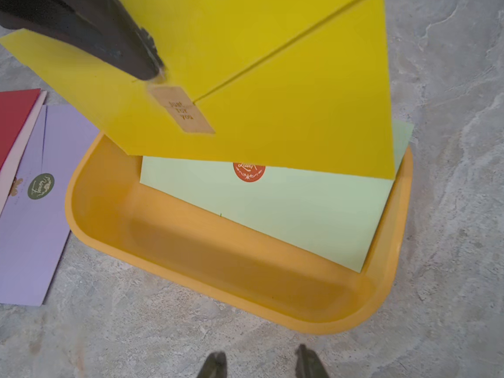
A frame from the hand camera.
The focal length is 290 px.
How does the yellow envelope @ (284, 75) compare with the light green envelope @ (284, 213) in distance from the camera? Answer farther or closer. closer
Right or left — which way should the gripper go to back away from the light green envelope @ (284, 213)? left
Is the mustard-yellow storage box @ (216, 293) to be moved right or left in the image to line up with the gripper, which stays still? right
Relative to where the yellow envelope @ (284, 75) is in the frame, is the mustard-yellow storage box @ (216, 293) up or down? down
